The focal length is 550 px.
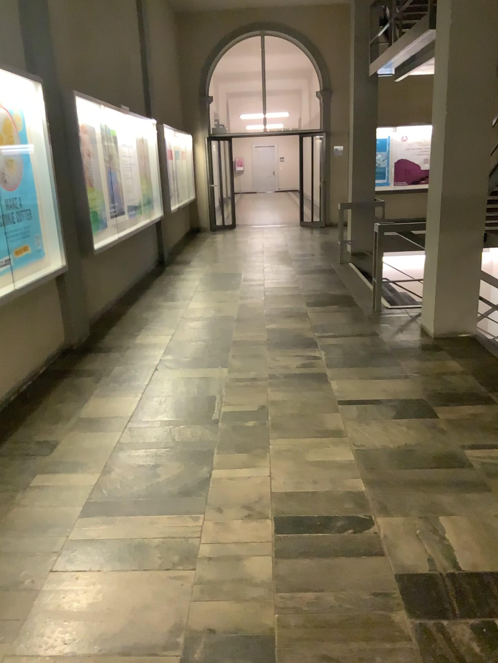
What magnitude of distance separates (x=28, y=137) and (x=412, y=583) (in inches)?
147

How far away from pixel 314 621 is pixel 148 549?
0.76m

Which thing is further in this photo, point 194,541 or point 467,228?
point 467,228

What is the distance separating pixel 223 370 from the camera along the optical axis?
13.9 feet

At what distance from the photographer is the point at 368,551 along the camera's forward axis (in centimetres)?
221

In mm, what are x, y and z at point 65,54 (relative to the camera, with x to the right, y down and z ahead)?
(-1607, -2372, 4855)

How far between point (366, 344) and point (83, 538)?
2.96 m

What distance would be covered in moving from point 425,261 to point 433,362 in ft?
3.09

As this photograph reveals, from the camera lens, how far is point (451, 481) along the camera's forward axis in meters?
2.67

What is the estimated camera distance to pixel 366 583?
2047mm

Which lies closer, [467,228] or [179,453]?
[179,453]

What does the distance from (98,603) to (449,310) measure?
377 cm

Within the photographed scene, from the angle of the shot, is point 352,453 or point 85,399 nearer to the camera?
point 352,453

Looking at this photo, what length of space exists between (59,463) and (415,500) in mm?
1836

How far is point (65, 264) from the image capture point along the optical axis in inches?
181

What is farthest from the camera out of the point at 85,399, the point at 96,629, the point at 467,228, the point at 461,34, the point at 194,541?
the point at 467,228

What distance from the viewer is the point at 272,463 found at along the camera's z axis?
2914mm

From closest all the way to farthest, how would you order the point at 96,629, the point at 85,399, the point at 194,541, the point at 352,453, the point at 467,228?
the point at 96,629 < the point at 194,541 < the point at 352,453 < the point at 85,399 < the point at 467,228

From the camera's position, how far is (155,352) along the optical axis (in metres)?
4.68

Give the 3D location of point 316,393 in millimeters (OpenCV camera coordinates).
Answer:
(467, 474, 3766)

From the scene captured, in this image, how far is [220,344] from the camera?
4801mm

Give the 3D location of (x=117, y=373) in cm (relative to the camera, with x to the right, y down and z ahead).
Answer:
(-101, 38, 428)

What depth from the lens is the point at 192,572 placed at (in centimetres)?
214
